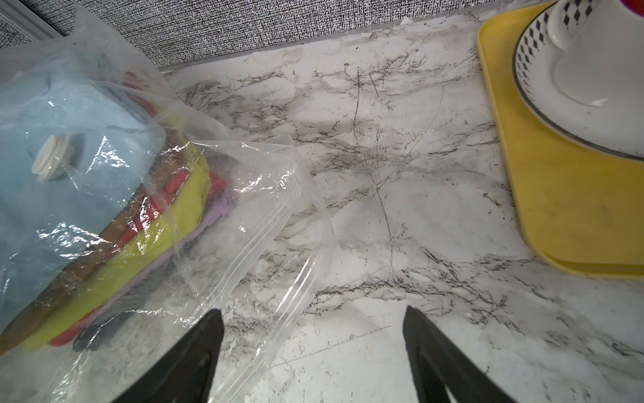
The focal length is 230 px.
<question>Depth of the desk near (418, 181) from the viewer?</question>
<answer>Around 267 mm.</answer>
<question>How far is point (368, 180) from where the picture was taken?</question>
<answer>Around 287 mm.</answer>
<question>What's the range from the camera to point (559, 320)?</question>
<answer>Around 190 mm.</answer>
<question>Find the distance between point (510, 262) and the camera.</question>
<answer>Around 214 mm.</answer>
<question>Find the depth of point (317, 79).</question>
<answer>Around 392 mm.</answer>
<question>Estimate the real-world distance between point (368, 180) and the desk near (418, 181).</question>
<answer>Around 58 mm.</answer>
